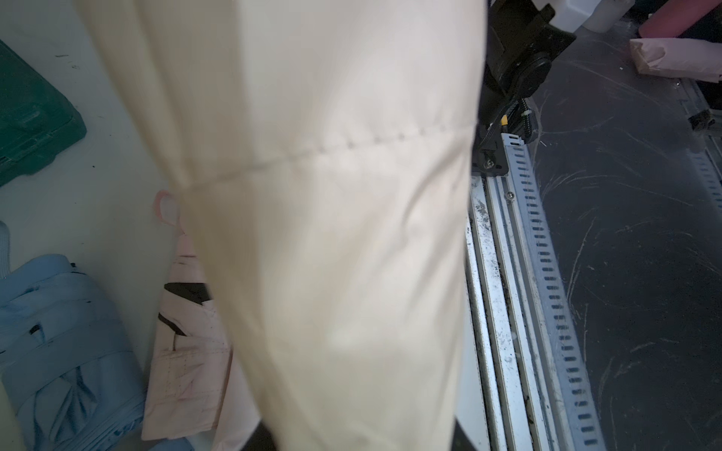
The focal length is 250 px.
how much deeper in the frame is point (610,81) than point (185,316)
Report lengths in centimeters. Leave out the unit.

26.0

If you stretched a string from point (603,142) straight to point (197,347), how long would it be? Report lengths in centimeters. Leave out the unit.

62.8

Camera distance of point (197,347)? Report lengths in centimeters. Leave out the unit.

20.7

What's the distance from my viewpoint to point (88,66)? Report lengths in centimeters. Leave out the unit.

31.3

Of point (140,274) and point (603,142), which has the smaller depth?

point (140,274)

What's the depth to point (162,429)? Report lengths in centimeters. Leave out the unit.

19.1

